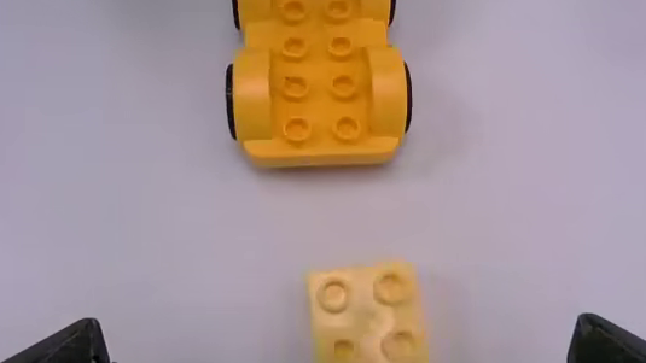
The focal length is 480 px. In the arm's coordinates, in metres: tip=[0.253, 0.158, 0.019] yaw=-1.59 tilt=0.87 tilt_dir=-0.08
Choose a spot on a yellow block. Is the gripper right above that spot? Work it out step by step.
Yellow block: at (373, 359)
Where the gripper would land: (330, 353)
Offset right in the image ≈ 0.012 m
Offset up in the image ≈ -0.002 m
Image right, in the arm's axes = (cos(yaw), sin(yaw)) = (cos(-1.59), sin(-1.59)) = (-0.019, -1.000)
Image up, in the arm's axes = (-sin(yaw), cos(yaw)) = (1.000, -0.019)
Move = offset right × image right + offset up × image up = 0.012 × (-0.019, -1.000) + (-0.002) × (1.000, -0.019) = (-0.002, -0.012) m
New position = tip + move = (0.253, 0.158) + (-0.002, -0.012) = (0.251, 0.146) m
Length of the move = √((-0.002)² + (-0.012)²) = 0.012 m
Lined up (within 0.02 m)? 0.012 < 0.02, so yes
